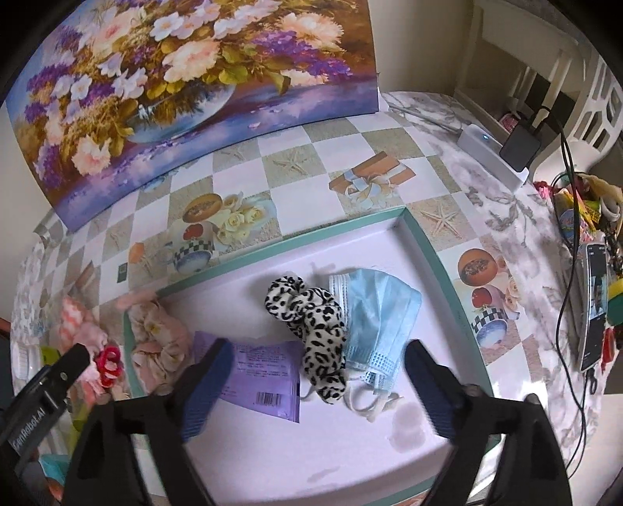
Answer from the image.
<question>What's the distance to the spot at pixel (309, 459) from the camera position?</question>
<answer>~0.154 meters.</answer>
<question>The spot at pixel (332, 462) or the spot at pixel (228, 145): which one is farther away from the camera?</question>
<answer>The spot at pixel (228, 145).</answer>
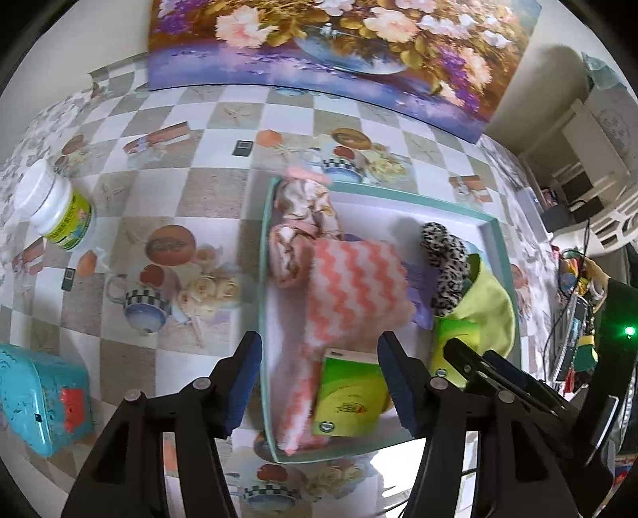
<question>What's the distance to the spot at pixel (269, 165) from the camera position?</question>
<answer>~0.238 meters.</answer>
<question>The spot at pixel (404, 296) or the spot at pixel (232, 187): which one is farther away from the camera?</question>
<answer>The spot at pixel (232, 187).</answer>
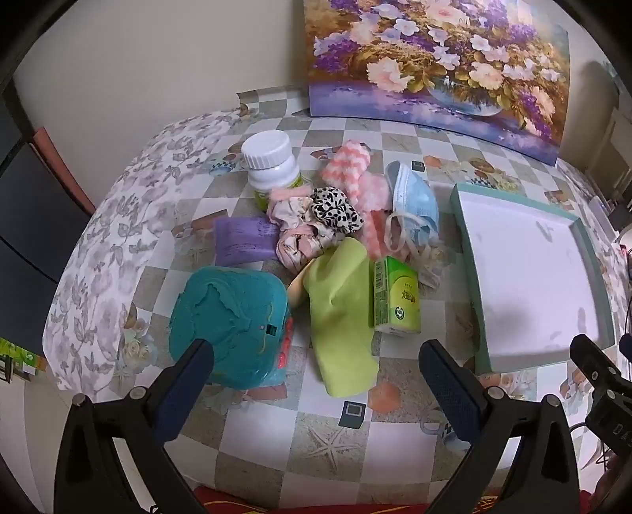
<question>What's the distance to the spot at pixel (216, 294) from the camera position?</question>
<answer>~0.155 meters.</answer>
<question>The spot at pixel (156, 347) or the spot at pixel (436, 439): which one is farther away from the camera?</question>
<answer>The spot at pixel (156, 347).</answer>
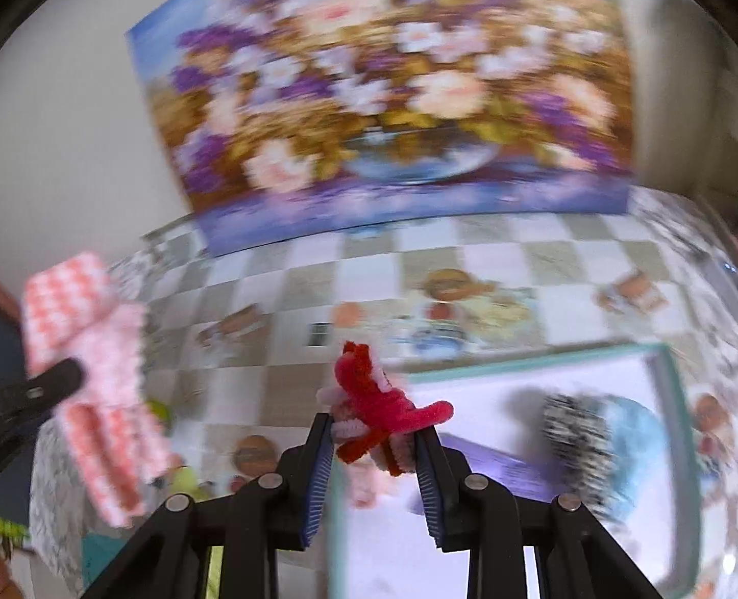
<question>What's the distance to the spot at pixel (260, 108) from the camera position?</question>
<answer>~0.292 meters.</answer>
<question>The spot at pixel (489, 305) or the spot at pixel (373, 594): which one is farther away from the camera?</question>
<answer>The spot at pixel (489, 305).</answer>
